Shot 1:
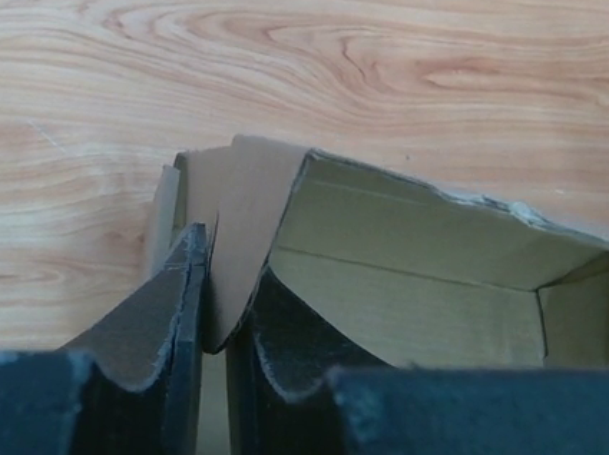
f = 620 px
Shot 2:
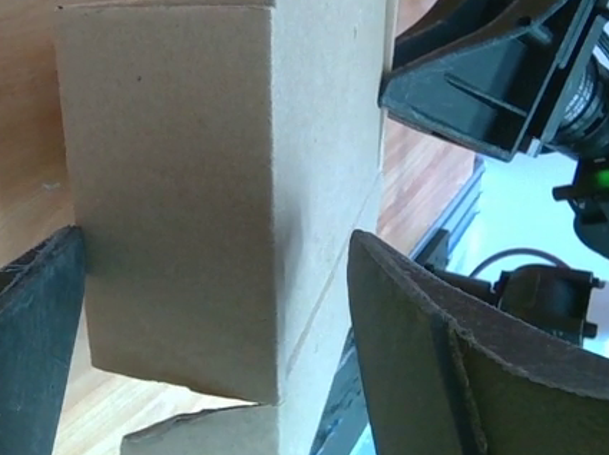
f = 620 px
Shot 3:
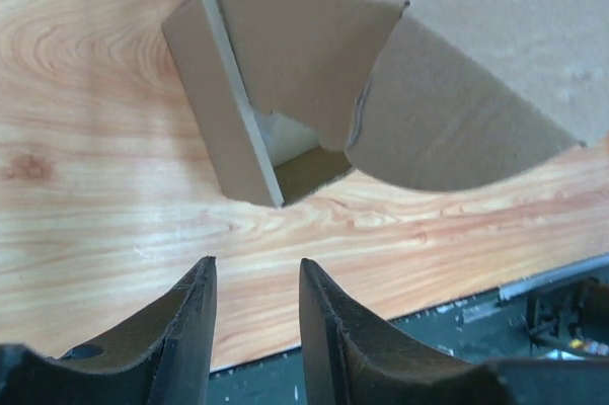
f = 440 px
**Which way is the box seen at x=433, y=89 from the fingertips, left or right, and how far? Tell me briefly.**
For the box seen at x=433, y=89: 41 mm to the right.

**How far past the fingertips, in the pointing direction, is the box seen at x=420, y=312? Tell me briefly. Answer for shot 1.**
34 mm ahead.

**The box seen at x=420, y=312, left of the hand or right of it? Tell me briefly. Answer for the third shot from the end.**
Easy: right.

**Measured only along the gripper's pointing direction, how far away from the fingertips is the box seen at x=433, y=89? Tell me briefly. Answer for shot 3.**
Something like 6 mm.

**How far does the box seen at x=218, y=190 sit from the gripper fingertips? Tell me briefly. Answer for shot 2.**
About 24 mm straight-line.

